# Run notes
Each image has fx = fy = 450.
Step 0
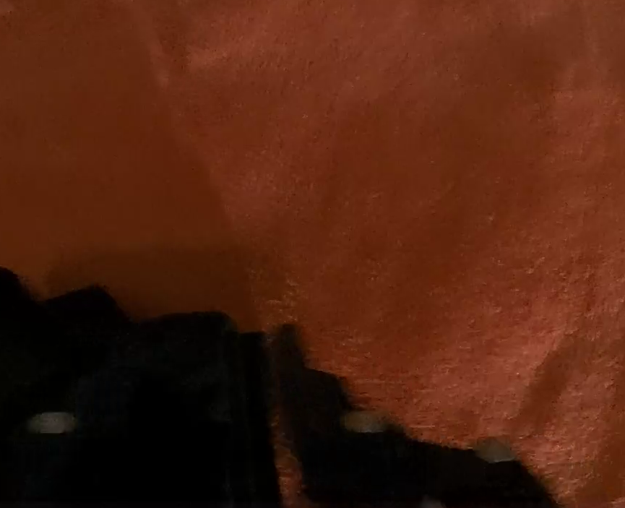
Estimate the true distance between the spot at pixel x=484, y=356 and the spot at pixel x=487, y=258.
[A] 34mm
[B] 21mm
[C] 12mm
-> [A]
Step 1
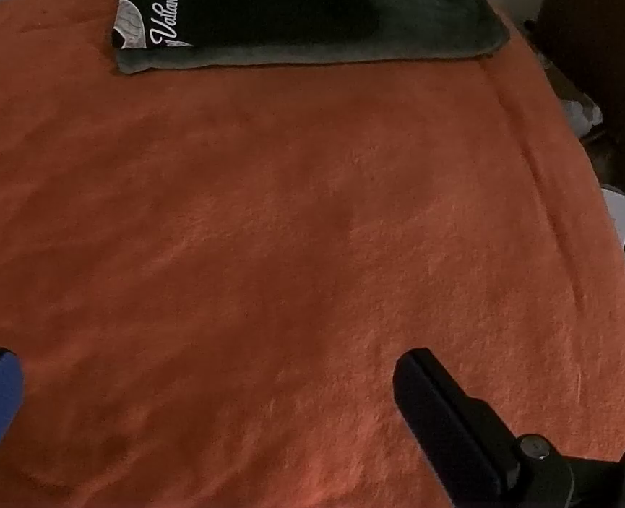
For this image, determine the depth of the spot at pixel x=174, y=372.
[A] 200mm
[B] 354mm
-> [B]
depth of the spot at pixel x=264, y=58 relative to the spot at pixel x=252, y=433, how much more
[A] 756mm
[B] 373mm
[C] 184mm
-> [C]
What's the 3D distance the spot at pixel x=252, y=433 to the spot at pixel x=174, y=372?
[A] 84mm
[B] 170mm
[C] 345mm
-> [A]
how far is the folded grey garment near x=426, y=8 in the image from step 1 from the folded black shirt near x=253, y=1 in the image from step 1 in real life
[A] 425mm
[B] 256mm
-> [B]
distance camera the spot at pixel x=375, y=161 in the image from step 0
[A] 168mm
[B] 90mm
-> [A]
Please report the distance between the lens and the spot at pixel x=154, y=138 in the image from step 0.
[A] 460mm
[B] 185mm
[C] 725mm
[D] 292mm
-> [B]
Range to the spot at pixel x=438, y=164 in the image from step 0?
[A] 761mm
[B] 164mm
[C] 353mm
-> [B]
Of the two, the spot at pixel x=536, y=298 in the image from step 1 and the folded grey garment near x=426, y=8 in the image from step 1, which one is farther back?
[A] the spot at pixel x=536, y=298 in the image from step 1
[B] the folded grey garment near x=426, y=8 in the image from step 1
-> [B]
